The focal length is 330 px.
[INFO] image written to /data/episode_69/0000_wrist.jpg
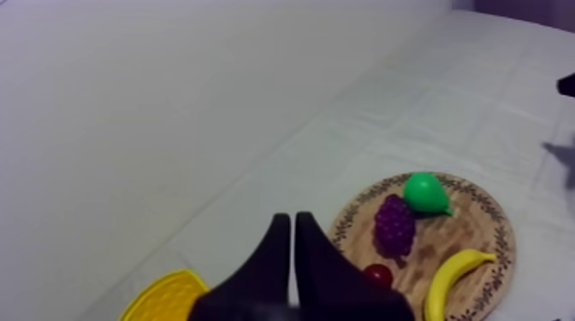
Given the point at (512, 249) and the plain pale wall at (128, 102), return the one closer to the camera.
The point at (512, 249)
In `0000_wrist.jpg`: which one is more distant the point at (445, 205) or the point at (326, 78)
The point at (326, 78)
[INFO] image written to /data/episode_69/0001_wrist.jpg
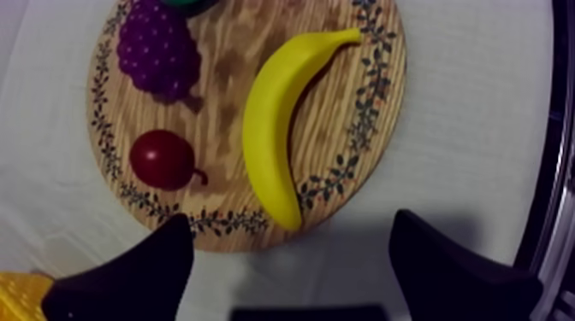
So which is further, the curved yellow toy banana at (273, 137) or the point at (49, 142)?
The point at (49, 142)
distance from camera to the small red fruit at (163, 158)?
257 millimetres
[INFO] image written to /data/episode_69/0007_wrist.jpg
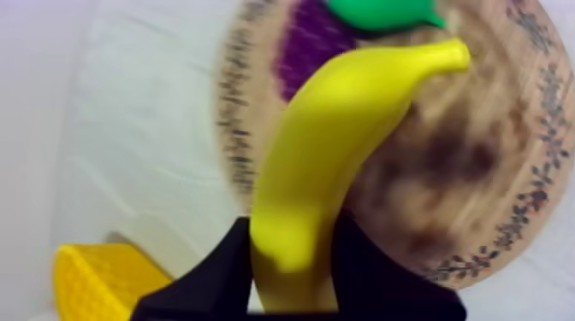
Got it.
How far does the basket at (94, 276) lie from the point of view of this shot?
299 millimetres
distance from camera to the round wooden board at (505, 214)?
229 millimetres
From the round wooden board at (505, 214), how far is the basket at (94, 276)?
404 millimetres
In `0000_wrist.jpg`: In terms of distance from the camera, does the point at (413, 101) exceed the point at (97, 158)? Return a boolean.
True
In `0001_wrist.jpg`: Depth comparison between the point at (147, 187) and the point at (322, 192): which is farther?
The point at (147, 187)
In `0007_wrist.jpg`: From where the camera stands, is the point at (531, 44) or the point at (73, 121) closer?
The point at (531, 44)
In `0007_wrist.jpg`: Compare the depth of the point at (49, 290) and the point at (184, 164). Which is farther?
The point at (49, 290)
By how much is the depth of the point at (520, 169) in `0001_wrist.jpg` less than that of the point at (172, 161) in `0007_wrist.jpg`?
145 millimetres
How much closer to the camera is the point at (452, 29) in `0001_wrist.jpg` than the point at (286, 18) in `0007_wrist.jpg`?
43 millimetres
